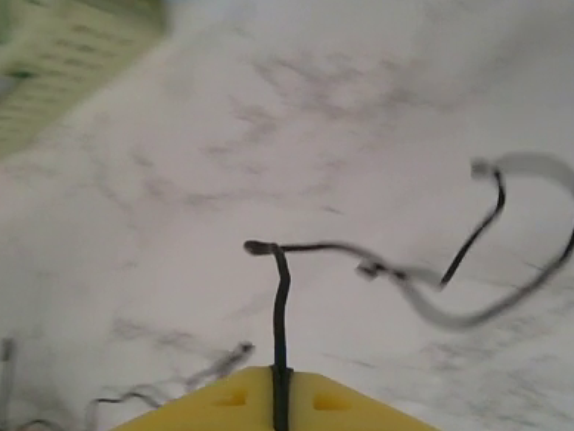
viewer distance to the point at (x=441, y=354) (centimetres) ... 24.2
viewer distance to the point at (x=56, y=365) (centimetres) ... 38.9
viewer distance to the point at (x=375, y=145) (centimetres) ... 26.0
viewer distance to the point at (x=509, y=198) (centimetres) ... 22.7
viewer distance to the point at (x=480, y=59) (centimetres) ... 23.4
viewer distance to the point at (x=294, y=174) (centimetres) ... 28.4
